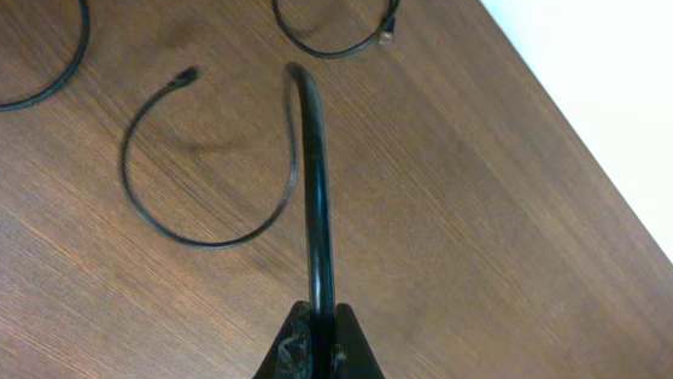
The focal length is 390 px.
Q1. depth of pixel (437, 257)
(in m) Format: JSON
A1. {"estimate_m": 0.482}

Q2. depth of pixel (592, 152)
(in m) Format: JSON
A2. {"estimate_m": 0.580}

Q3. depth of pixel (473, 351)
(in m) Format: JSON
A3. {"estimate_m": 0.504}

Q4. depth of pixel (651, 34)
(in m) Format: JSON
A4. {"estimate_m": 0.402}

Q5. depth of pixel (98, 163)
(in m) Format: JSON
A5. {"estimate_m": 0.349}

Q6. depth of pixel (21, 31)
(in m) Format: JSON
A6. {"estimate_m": 0.326}

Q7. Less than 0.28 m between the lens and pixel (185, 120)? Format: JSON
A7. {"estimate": false}

